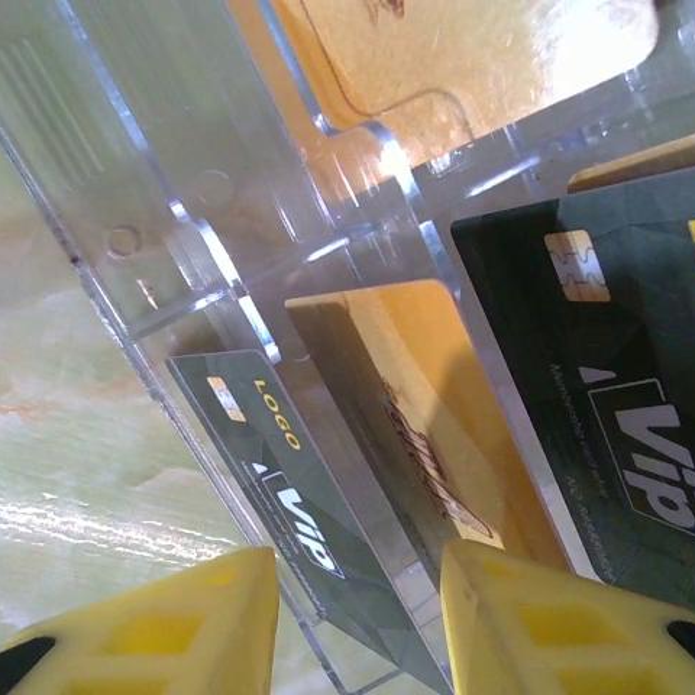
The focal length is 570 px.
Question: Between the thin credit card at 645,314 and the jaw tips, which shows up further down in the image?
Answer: the jaw tips

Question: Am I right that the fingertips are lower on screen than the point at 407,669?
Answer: no

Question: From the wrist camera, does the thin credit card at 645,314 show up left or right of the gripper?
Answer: right

